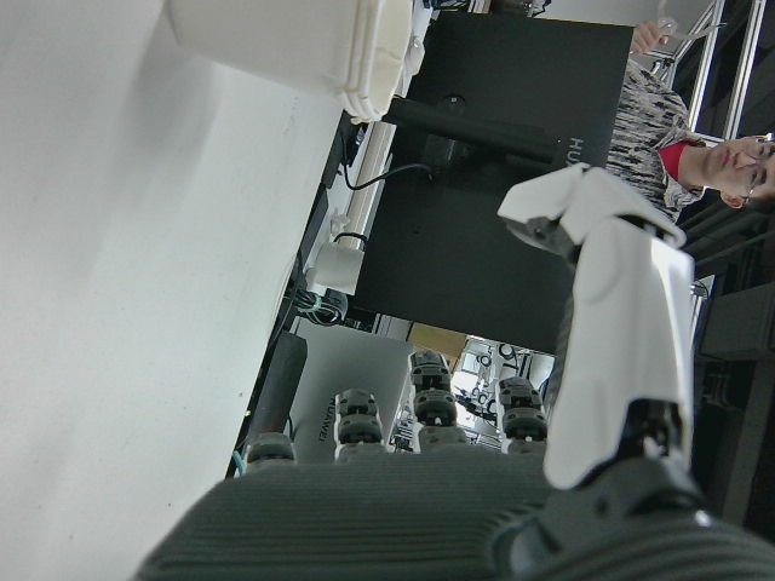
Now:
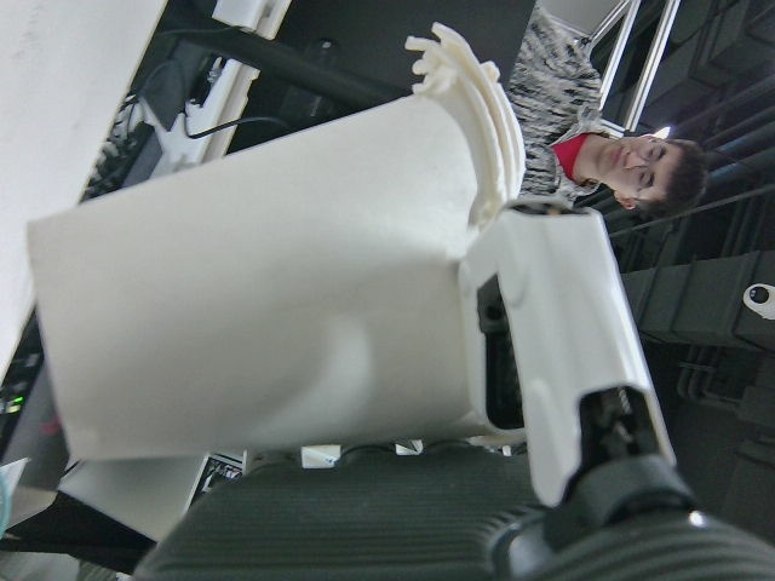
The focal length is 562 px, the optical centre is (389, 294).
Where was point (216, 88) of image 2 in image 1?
[361, 149]
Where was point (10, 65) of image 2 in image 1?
[281, 141]
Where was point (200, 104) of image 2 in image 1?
[349, 164]
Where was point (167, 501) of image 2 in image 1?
hidden
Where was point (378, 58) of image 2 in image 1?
[499, 103]
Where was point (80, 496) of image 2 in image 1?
hidden
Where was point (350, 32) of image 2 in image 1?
[472, 86]
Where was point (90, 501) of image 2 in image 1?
hidden
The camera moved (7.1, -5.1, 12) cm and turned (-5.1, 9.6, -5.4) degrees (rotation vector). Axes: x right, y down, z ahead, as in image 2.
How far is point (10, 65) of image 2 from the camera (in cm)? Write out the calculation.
Match in image 1: (281, 141)
Lens distortion: small
Corrected for the turn = (281, 141) rotated by (5.1, -9.6, 5.4) degrees = (193, 62)
Parallax in x = 193 − 10 = 183 px
Pixels from centre = 193 − 389 = -196 px
Depth = (focal length × move right − pixels from centre × move ahead) / parallax = (562 × 7.1 − (-196) × 12) / 183 = (3990.2 − (-2352)) / 183 = 6342.2 / 183 = 34.7 cm
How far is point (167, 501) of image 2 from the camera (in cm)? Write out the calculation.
Match in image 1: hidden, so can't triangulate
Depth by eye ≈ 75.7 cm
